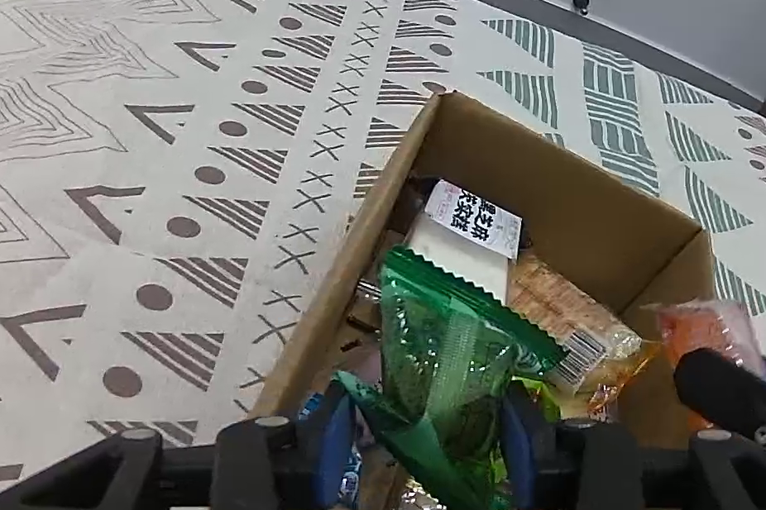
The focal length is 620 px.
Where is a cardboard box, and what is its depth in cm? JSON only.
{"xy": [618, 242], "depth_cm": 30.8}
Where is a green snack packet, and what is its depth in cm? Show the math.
Location: (452, 346)
Endpoints: (402, 463), (481, 290)
Size in pixels = sqrt((481 - 402)^2 + (463 - 290)^2) = 190 px
True size: about 4.6 cm
Distance from the camera = focal length * true size / size in pixels = 620 * 4.6 / 190 = 15.0 cm
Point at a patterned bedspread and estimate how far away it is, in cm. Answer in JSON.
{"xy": [75, 164], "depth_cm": 30.7}
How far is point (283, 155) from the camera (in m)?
0.365
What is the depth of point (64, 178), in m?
0.298
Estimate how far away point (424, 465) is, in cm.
13.8
